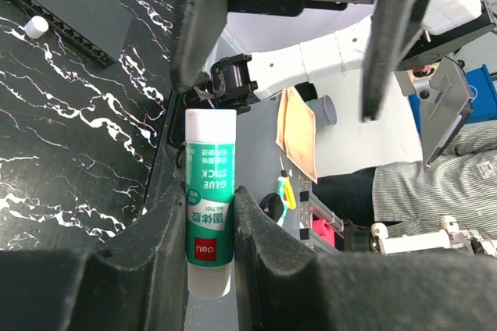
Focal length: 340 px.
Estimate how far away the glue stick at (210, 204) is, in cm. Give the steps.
True span ≈ 7.3 cm
Edges: (210, 109), (210, 298)
Apparent span = 298 − 109 = 189 px
Distance = focal length × true span ÷ apparent span = 340 × 7.3 ÷ 189 = 13.1 cm
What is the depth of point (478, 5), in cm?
37.0
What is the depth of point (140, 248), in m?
0.08
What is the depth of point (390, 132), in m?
2.56
